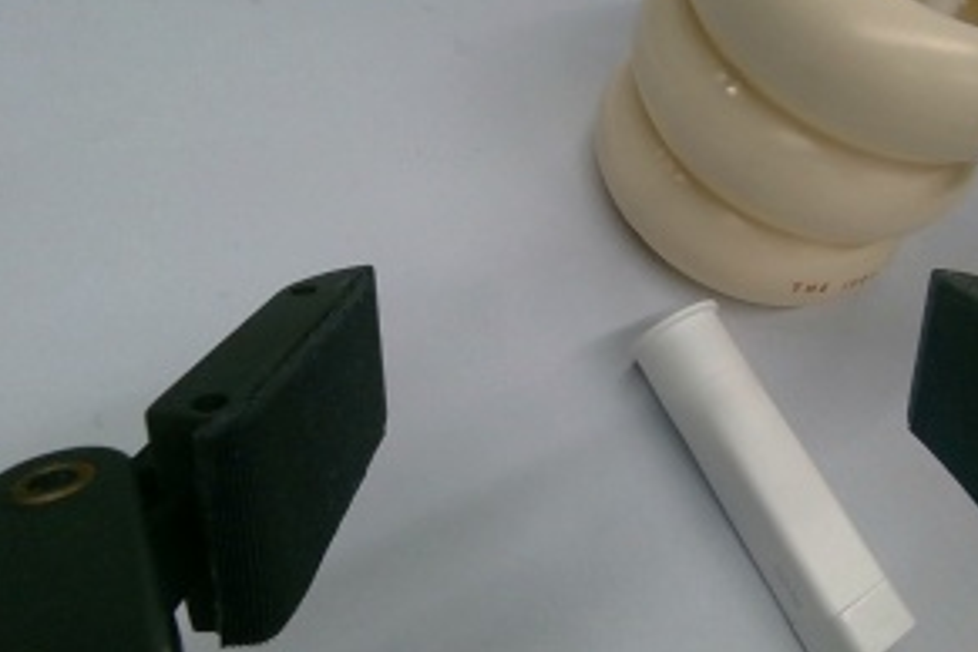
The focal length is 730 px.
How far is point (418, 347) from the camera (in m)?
0.18
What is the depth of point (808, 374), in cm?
21.5
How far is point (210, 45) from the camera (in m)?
0.21
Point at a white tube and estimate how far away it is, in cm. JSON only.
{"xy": [845, 613], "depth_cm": 15.7}
